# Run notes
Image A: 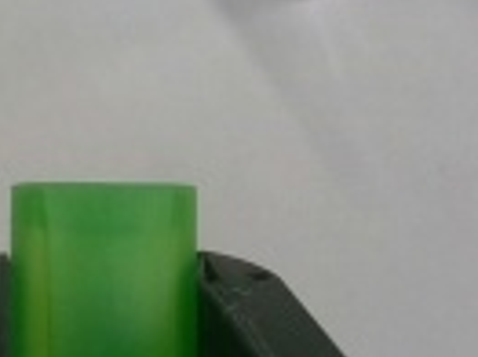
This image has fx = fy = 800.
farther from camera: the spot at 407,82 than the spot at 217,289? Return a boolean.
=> True
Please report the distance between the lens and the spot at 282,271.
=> Roughly 195 millimeters
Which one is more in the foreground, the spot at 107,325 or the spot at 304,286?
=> The spot at 107,325
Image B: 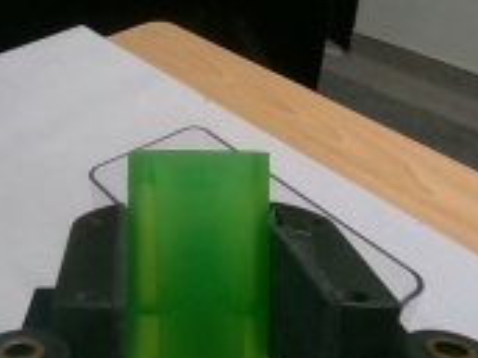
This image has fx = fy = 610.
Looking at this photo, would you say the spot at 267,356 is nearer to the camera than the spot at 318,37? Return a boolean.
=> True
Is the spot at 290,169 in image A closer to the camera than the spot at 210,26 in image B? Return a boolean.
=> True
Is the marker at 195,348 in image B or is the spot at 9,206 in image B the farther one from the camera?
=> The spot at 9,206 in image B
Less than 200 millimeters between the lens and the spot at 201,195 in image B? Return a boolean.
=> True
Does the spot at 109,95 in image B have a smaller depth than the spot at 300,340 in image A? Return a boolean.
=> False
